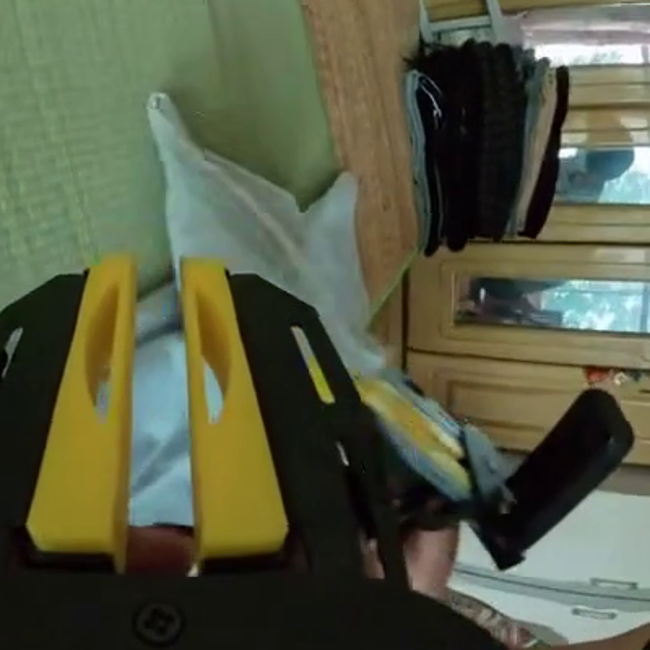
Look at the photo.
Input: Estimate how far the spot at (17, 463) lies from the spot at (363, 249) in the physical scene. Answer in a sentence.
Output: A straight line from the spot at (363, 249) to the spot at (17, 463) would be 0.701 m long.
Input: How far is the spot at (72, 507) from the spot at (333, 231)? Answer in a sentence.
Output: The 3D distance between the spot at (72, 507) and the spot at (333, 231) comes to 0.563 m.
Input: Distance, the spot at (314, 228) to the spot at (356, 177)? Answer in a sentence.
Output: The straight-line distance between the spot at (314, 228) and the spot at (356, 177) is 0.207 m.
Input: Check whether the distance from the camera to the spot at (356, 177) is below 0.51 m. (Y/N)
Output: N
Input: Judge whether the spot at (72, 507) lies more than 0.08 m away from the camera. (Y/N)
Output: N
